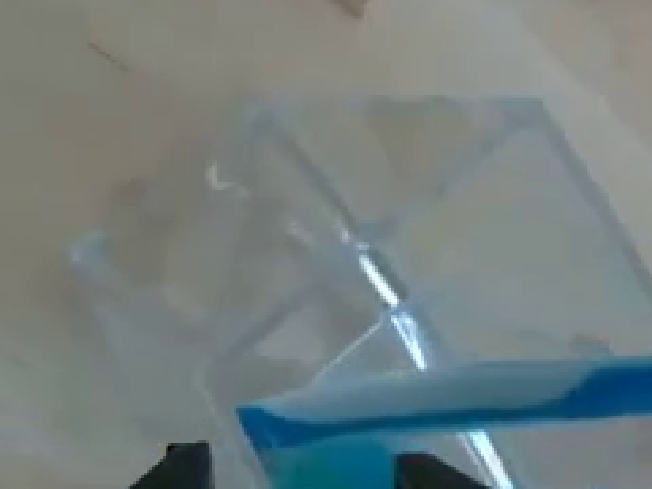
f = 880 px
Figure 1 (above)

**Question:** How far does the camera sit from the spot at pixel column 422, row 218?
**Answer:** 20.4cm.

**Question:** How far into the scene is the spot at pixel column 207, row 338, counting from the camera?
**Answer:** 18.4cm.

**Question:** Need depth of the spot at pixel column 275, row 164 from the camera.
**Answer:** 18.5cm.

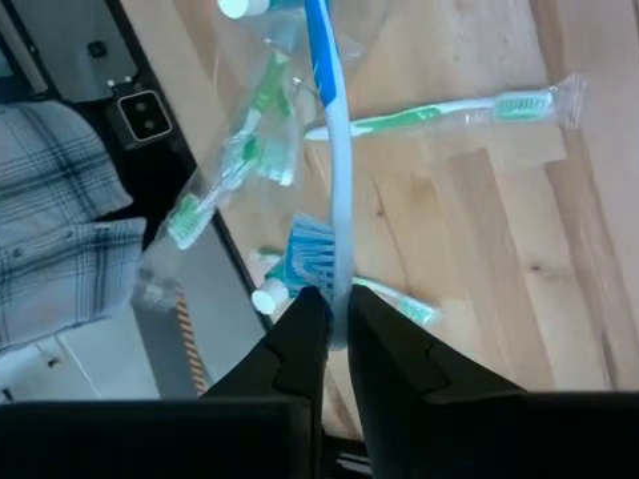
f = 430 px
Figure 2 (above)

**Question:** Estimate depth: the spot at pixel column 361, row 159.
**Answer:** 34.4cm.

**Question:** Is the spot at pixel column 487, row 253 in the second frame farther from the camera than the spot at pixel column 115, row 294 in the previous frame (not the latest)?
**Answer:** Yes.

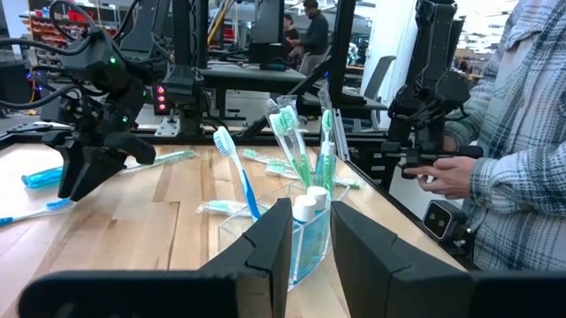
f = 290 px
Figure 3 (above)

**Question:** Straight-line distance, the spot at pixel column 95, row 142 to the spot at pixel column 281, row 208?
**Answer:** 38.1cm.

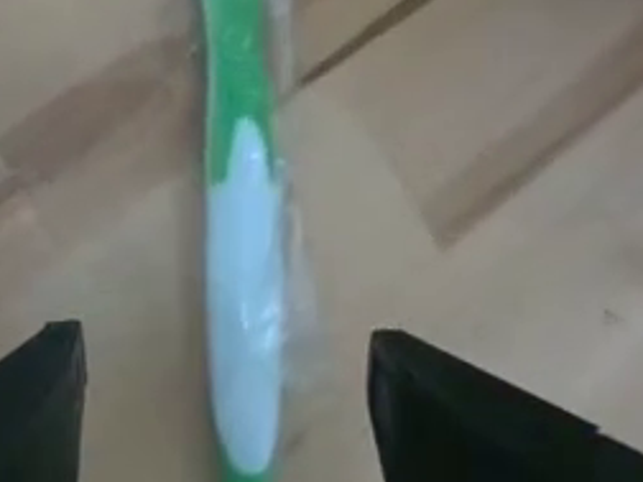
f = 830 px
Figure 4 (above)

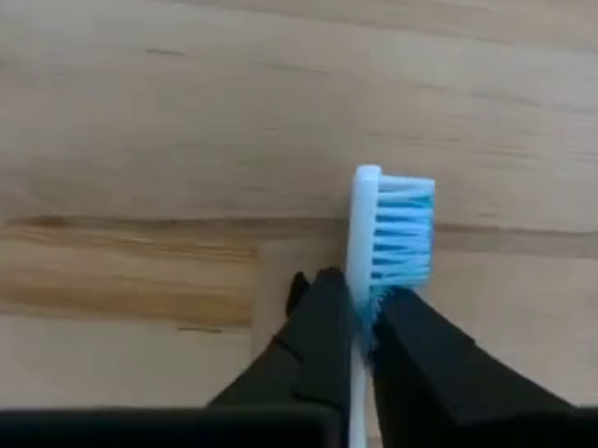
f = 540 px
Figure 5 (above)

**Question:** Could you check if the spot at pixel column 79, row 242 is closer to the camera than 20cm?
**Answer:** Yes.

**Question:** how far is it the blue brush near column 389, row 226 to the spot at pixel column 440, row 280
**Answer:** 2.5cm.

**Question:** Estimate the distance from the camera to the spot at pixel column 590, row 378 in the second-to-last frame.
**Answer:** 19.0cm.

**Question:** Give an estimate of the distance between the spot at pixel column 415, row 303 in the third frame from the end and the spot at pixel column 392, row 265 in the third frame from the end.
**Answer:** 1.1cm.

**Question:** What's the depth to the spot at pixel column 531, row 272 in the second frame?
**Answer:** 31.3cm.

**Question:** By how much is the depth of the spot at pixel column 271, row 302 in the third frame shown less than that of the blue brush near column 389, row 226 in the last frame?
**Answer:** 3.7cm.

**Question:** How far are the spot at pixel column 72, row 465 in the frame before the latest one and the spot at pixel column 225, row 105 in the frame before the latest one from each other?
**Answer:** 7.7cm.

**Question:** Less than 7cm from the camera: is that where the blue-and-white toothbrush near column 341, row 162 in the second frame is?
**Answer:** No.

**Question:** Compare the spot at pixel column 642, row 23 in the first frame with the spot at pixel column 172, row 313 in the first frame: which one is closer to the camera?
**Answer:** The spot at pixel column 172, row 313 in the first frame.

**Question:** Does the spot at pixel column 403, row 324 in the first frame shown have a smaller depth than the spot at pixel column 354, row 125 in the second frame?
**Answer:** Yes.

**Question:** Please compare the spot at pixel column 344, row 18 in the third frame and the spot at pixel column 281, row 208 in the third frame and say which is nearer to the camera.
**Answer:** The spot at pixel column 281, row 208 in the third frame.

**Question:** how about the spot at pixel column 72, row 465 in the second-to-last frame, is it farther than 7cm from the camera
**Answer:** Yes.

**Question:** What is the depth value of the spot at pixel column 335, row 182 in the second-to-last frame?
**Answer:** 16.6cm.

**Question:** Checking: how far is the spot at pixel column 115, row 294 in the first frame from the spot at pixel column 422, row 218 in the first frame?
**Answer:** 7.2cm.

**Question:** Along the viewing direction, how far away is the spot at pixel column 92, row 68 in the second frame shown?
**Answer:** 174.8cm.

